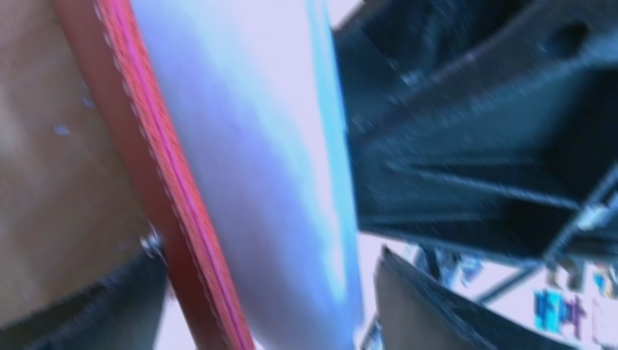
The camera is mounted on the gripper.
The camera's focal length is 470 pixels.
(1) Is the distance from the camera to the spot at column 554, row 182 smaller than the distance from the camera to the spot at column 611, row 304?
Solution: Yes
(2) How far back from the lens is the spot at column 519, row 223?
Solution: I'd say 5.5 inches.
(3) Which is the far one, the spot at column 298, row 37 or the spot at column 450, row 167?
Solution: The spot at column 450, row 167, I'd say.
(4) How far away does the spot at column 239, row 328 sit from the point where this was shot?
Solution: About 3.8 inches.
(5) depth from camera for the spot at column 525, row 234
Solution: Depth: 5.5 inches.
